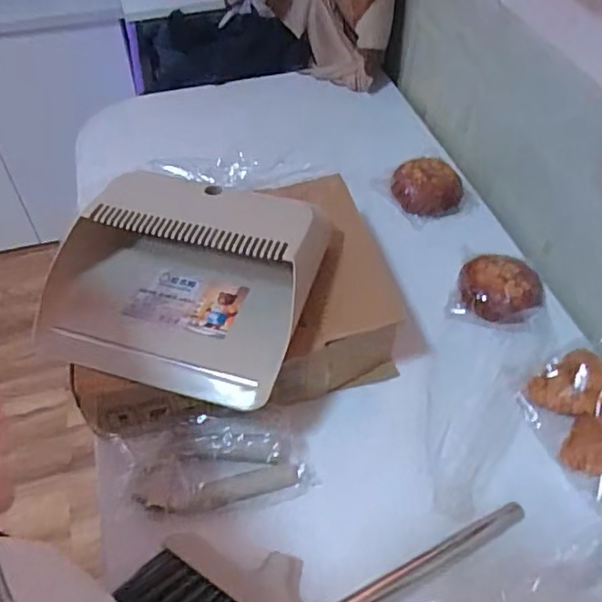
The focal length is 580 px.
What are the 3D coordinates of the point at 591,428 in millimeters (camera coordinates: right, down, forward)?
(307, 135, 628)

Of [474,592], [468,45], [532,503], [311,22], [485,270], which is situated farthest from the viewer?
[311,22]

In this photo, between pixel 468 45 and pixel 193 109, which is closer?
pixel 468 45

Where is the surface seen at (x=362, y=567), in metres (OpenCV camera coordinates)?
(0.059, 0.257, 0.571)

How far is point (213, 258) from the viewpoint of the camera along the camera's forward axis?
2.222 ft

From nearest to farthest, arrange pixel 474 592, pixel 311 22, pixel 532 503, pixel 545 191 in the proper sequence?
pixel 474 592, pixel 532 503, pixel 545 191, pixel 311 22

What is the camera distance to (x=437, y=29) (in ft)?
3.251

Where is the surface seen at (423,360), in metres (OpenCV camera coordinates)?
(0.148, 0.071, 0.706)

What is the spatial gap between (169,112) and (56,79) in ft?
1.362

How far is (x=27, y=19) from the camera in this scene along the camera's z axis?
123.4cm

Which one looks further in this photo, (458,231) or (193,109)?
(193,109)

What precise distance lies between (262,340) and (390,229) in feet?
1.165

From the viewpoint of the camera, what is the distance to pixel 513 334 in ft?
2.322

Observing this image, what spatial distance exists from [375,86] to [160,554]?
2.881 ft

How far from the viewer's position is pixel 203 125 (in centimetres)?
109.5

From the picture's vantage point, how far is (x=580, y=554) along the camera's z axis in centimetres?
54.3

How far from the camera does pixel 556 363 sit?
0.663 metres

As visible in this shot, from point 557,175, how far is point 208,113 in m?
0.629

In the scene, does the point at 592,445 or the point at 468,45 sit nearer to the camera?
the point at 592,445

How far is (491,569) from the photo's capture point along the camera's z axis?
54.3cm

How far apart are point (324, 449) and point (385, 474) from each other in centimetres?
6.9

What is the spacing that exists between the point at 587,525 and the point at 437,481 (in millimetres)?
144

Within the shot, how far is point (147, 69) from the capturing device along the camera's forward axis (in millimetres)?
1238
